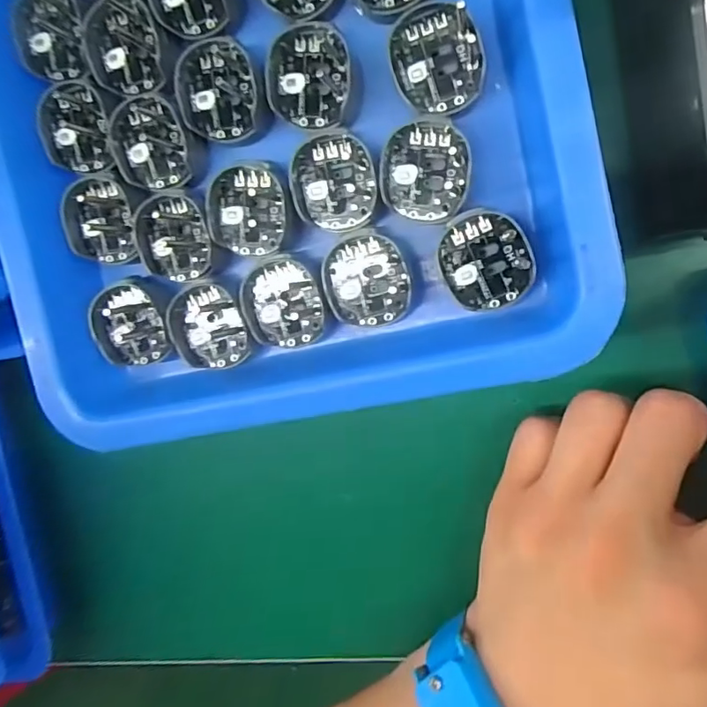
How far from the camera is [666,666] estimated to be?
0.158 meters

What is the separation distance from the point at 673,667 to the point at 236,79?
0.215m

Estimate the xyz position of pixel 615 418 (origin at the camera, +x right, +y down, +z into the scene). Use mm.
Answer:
(88, 21, 176)

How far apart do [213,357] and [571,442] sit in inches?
4.85

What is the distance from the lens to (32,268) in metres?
0.173

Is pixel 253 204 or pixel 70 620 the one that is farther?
pixel 70 620

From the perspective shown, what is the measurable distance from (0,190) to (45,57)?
4.5cm

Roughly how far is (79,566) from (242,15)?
294 millimetres

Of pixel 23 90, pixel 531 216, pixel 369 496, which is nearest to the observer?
pixel 531 216

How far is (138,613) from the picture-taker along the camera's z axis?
0.367 metres

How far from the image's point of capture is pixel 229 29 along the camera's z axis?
0.156 m

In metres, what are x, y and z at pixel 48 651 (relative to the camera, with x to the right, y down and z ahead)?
(-0.150, 0.147, 0.290)

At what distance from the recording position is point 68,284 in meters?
0.177

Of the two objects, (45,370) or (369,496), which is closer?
(45,370)

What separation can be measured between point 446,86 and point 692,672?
0.599ft

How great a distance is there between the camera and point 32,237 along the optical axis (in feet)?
0.569

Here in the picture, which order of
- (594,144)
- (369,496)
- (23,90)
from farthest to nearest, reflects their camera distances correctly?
1. (369,496)
2. (23,90)
3. (594,144)

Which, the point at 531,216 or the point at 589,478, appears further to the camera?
the point at 589,478

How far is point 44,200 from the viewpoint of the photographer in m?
0.173

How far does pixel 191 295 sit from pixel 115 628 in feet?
0.891

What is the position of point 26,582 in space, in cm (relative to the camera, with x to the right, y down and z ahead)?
(-16.1, 11.2, 28.7)

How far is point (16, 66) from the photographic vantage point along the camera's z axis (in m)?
0.172

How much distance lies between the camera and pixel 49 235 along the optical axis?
175 millimetres
